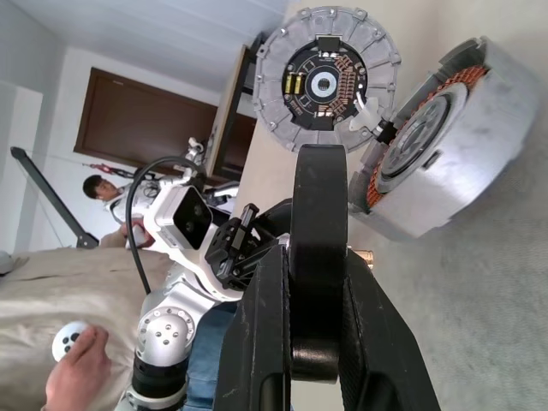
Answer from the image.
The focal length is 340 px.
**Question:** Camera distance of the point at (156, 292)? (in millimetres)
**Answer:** 337 millimetres

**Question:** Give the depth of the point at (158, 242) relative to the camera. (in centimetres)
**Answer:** 24.9 centimetres

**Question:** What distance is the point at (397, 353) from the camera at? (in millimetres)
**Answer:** 62 millimetres

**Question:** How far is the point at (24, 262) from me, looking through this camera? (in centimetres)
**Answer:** 85.8 centimetres

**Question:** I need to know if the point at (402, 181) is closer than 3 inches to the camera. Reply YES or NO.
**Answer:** NO

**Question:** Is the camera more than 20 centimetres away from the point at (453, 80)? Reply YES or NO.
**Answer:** NO

